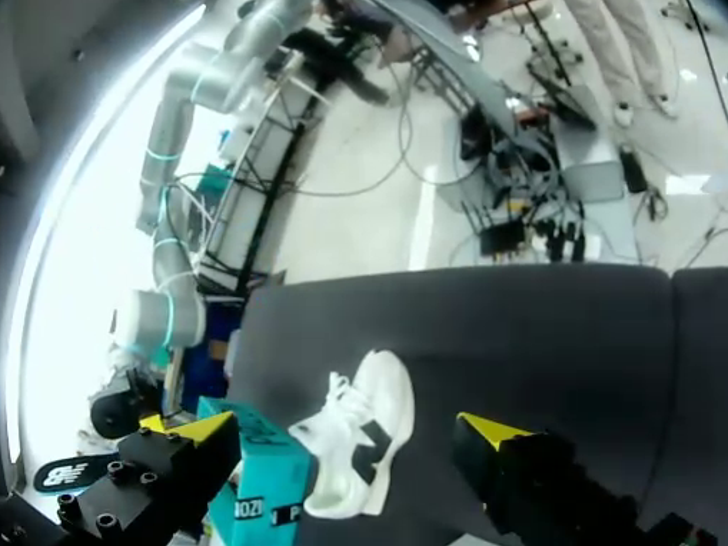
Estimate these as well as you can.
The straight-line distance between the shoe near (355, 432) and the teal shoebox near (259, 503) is 308 mm.
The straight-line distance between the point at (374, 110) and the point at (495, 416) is 2927 mm.
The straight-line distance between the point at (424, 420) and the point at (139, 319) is 492 mm.
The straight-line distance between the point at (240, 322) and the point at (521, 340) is 2843 mm.
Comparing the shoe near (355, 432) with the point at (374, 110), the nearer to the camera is the shoe near (355, 432).
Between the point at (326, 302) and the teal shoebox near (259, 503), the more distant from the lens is the point at (326, 302).
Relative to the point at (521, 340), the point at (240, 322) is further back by 2430 mm.
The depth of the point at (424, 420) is 410 mm.
